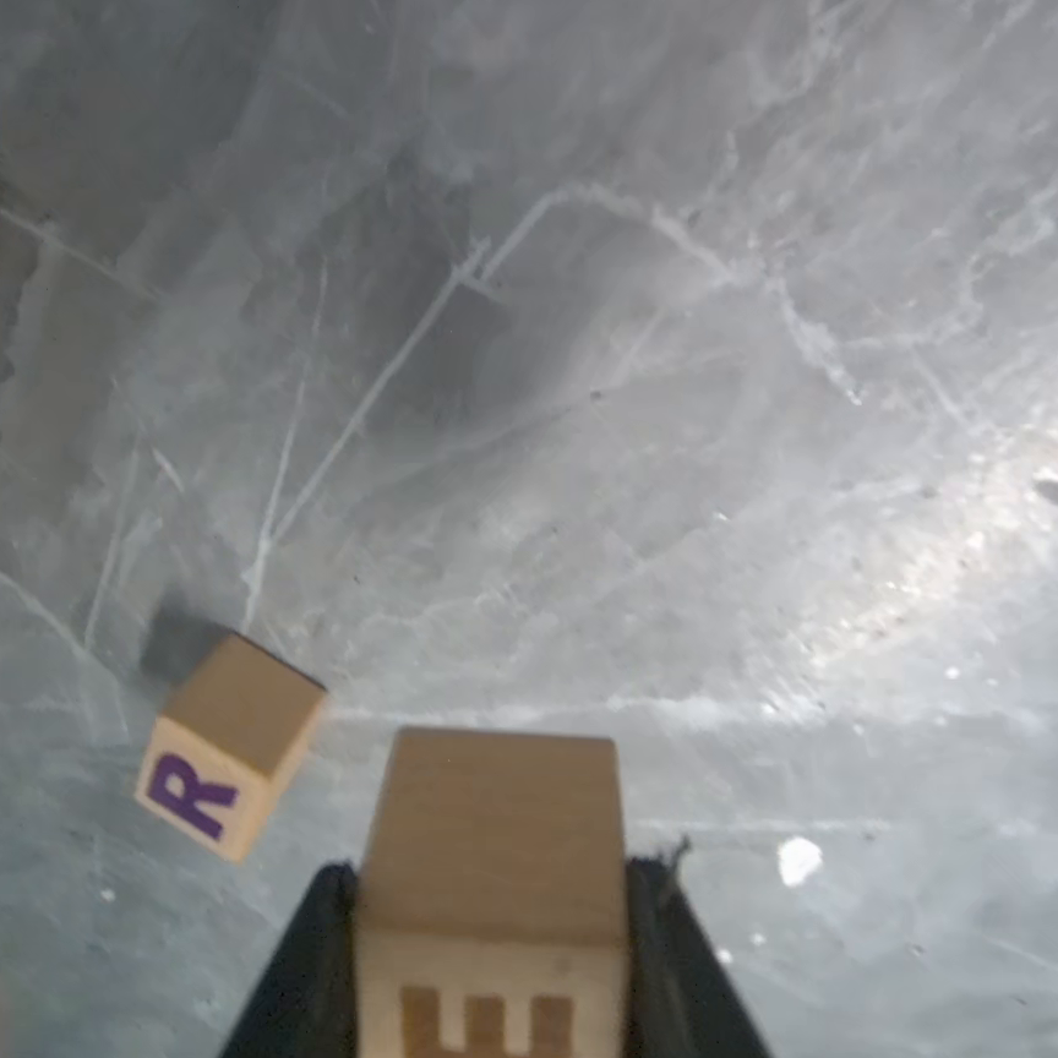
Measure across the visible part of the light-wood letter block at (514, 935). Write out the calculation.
Physical span ≈ 2.6 cm
Edges: (355, 931), (626, 939)
Apparent span = √((626 - 355)² + (939 - 931)²) = 271 px
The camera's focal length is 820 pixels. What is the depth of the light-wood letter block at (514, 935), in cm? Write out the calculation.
Depth = focal length · physical span / apparent span = 820 · 2.6 / 271 = 7.9 cm
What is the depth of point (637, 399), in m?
0.154
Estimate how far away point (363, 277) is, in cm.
16.1
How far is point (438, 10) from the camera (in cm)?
14.0
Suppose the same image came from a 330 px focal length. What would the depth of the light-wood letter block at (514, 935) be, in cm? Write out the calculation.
Depth = focal length · physical span / apparent span = 330 · 2.6 / 271 = 3.2 cm
